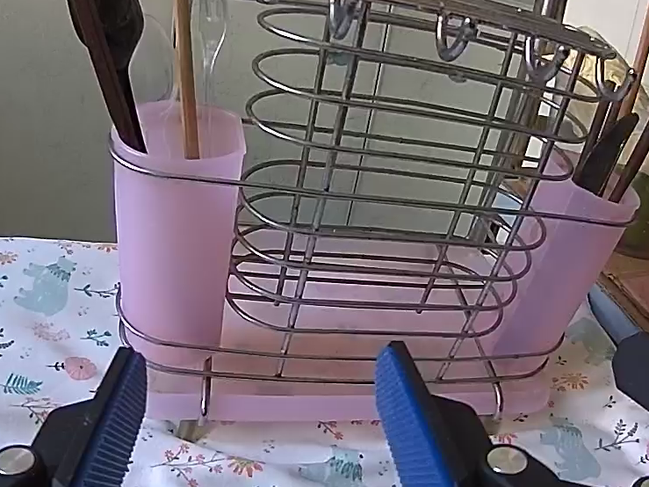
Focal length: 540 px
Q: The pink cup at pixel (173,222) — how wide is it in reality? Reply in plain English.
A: The real-world width of the pink cup at pixel (173,222) is close to 5.4 cm.
